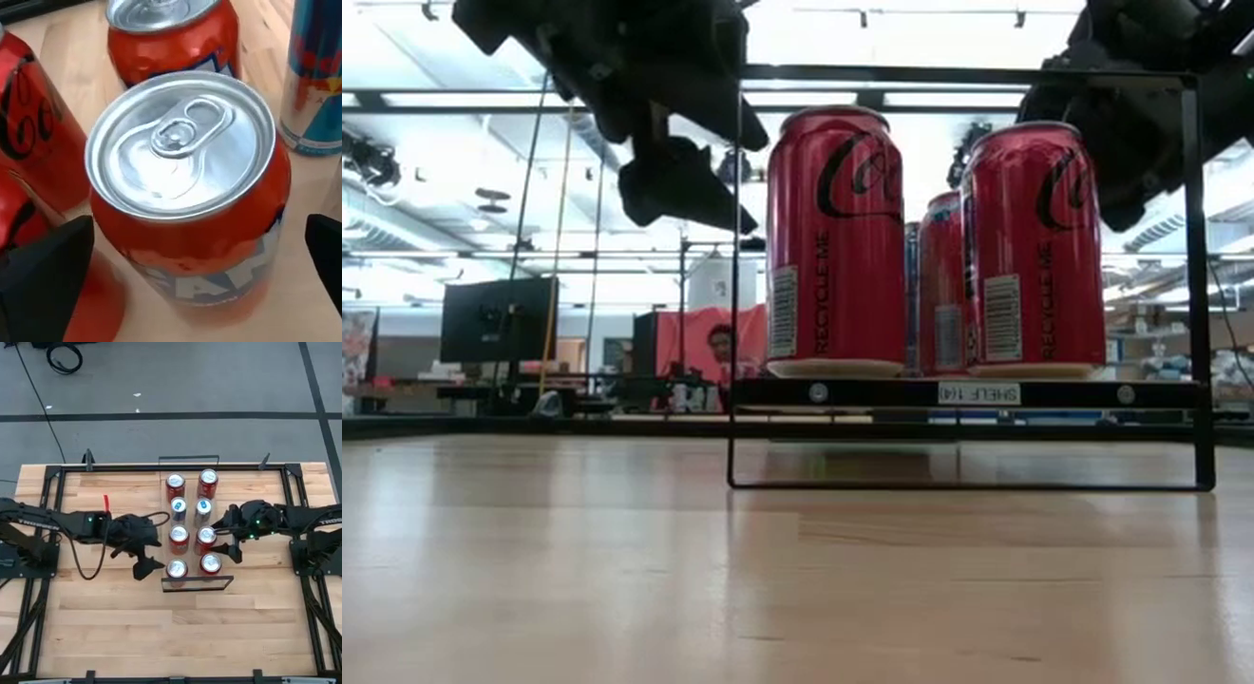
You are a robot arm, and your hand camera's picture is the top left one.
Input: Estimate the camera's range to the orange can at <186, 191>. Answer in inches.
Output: Roughly 3.2 inches
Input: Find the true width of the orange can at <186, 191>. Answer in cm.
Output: Roughly 6.2 centimeters
